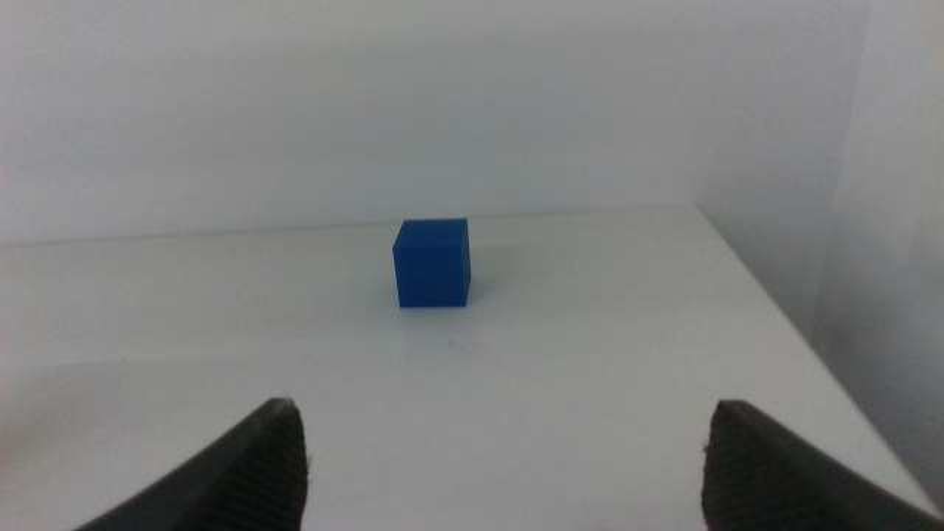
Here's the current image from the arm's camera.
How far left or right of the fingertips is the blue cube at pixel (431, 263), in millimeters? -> left by 35
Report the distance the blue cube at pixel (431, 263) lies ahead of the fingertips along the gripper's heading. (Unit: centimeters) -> 34.7
